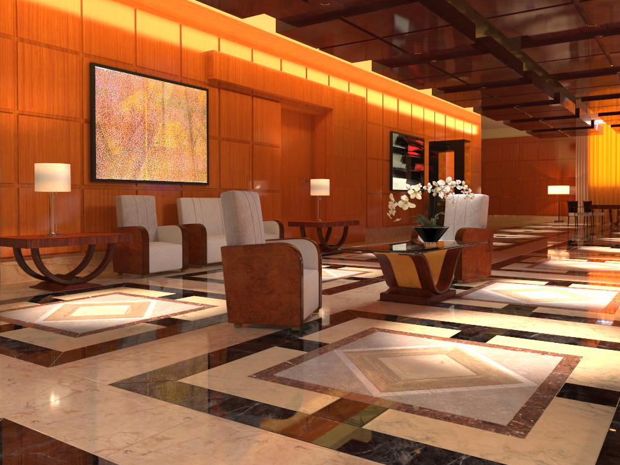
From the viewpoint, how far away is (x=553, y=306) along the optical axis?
477 centimetres

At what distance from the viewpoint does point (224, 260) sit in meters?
3.93

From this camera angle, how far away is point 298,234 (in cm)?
1127

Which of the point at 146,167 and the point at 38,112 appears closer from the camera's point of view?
the point at 38,112

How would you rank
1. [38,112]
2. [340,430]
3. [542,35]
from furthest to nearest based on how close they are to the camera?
[542,35] → [38,112] → [340,430]

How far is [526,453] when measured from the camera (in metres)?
2.01

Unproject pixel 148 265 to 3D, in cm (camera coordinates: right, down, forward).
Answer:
(-187, 38, 656)

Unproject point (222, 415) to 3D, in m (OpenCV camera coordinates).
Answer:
(-0.36, 0.76, 2.37)

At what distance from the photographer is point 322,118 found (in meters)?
11.4

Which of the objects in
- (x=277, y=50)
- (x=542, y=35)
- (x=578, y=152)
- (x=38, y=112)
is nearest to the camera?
(x=38, y=112)

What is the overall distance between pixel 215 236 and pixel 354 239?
4.74m

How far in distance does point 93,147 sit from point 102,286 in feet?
6.26

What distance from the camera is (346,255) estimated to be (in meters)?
9.27

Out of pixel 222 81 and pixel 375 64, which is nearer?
pixel 222 81

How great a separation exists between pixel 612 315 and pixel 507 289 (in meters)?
1.33

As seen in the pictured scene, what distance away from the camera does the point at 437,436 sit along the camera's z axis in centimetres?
216

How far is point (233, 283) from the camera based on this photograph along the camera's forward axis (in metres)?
3.92

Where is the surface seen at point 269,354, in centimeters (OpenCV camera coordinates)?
(-23, 70, 331)

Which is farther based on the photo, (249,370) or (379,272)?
(379,272)

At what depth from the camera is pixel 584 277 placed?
21.6 ft

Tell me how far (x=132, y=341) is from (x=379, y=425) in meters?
1.93

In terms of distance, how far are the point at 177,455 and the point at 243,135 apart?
7641mm

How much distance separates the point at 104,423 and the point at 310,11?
6283 mm
